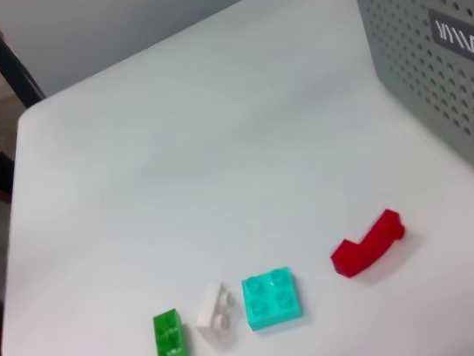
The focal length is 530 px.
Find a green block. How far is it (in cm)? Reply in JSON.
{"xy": [170, 333], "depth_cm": 32.4}
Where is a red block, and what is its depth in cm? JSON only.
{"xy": [369, 243], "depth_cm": 31.8}
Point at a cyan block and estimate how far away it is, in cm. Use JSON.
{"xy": [272, 297], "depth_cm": 32.0}
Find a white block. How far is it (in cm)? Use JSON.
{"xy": [214, 304], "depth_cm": 32.3}
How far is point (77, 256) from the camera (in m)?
0.43
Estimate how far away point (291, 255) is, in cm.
35.1
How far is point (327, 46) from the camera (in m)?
0.53
